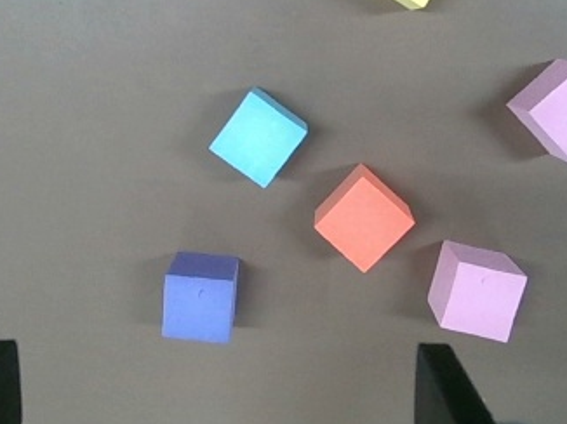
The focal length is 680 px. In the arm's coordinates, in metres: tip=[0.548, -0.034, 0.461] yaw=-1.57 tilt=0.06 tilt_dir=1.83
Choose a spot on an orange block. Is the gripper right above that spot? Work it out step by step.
Orange block: at (364, 219)
Where the gripper would land: (276, 150)
Gap right in the picture ≈ 0.074 m
Gap up in the picture ≈ -0.060 m
Picture right, in the arm's axes = (cos(yaw), sin(yaw)) = (cos(-1.57), sin(-1.57)) = (0.001, -1.000)
Picture up, in the arm's axes = (-sin(yaw), cos(yaw)) = (1.000, 0.001)
Move = gap right * picture right + gap up * picture up = 0.074 * (0.001, -1.000) + (-0.060) * (1.000, 0.001) = (-0.060, -0.074) m
New position = tip + move = (0.548, -0.034) + (-0.060, -0.074) = (0.488, -0.108) m
Length of the move = sqrt((-0.060)^2 + (-0.074)^2) = 0.095 m
Lined up (within 0.02 m)? 0.095 >= 0.02, so no
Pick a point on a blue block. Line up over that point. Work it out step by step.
Blue block: at (263, 132)
Where the gripper would land: (276, 150)
Gap right in the picture ≈ -0.010 m
Gap up in the picture ≈ 0.016 m
Picture right, in the arm's axes = (cos(yaw), sin(yaw)) = (cos(-1.57), sin(-1.57)) = (0.001, -1.000)
Picture up, in the arm's axes = (-sin(yaw), cos(yaw)) = (1.000, 0.001)
Move = gap right * picture right + gap up * picture up = -0.010 * (0.001, -1.000) + 0.016 * (1.000, 0.001) = (0.016, 0.010) m
New position = tip + move = (0.548, -0.034) + (0.016, 0.010) = (0.564, -0.024) m
Length of the move = sqrt(0.016^2 + 0.010^2) = 0.019 m
Lined up to begin with (within 0.02 m)? 0.019 < 0.02, so yes
